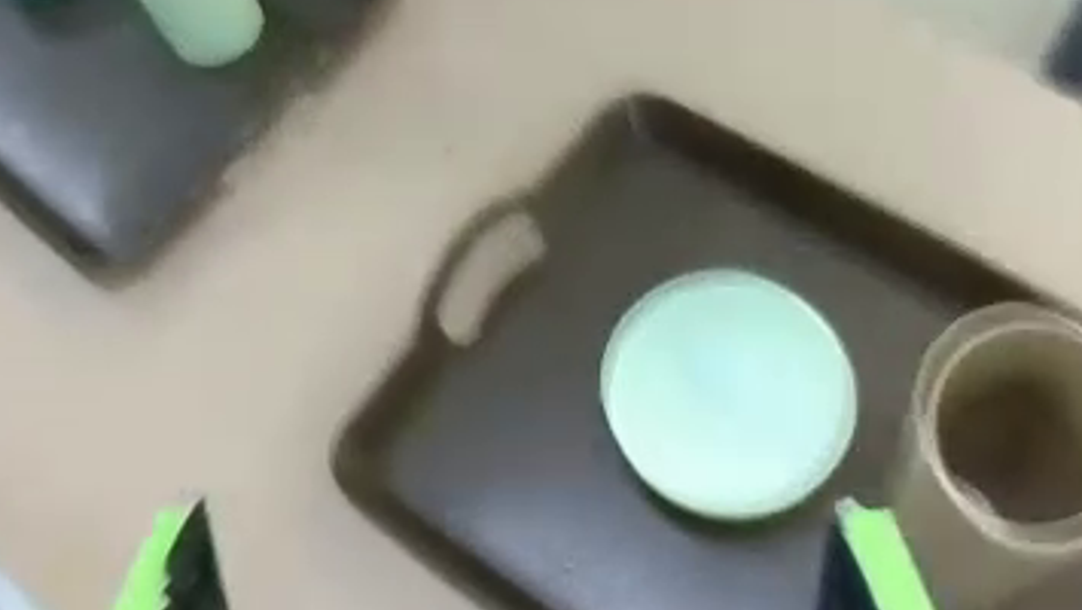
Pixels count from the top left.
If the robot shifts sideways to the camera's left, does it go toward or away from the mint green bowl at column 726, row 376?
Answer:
away from
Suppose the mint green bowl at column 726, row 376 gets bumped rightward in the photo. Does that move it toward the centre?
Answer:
no
